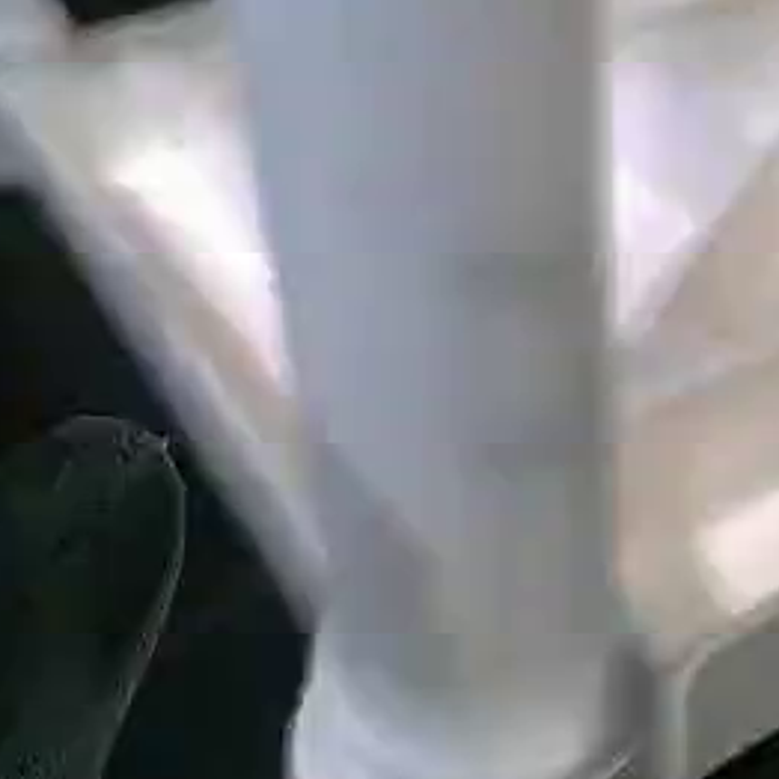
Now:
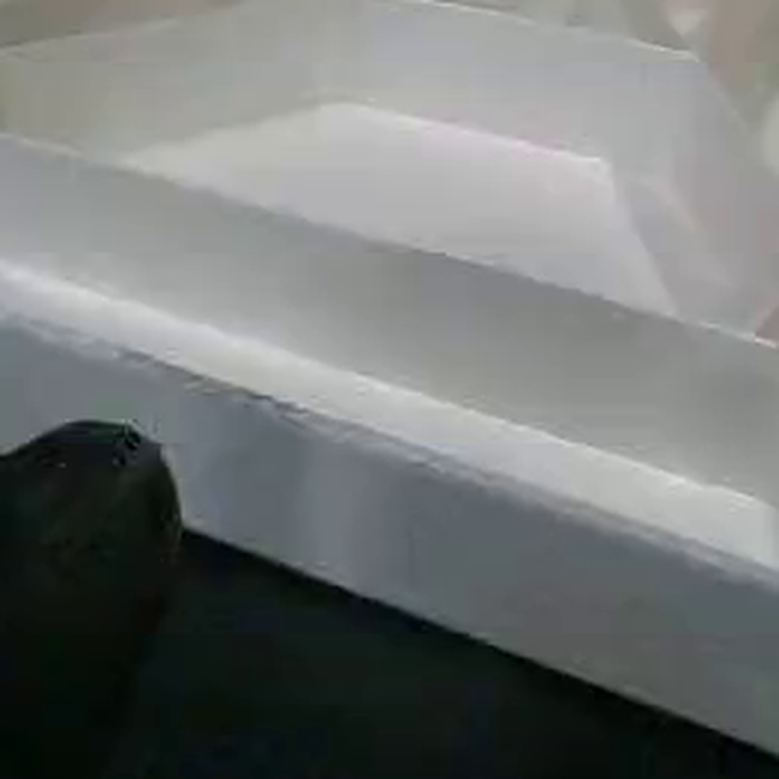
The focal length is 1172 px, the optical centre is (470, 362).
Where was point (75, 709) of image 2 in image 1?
on the gripper
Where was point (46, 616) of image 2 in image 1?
on the gripper
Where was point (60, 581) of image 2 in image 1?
on the gripper
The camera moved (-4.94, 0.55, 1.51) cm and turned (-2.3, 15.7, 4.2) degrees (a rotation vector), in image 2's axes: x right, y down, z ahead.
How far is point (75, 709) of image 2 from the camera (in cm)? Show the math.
In image 1: it moves with the camera, so can't triangulate
Depth by eye ≈ 8.6 cm
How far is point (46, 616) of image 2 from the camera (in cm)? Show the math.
In image 1: it moves with the camera, so can't triangulate
Depth by eye ≈ 8.2 cm
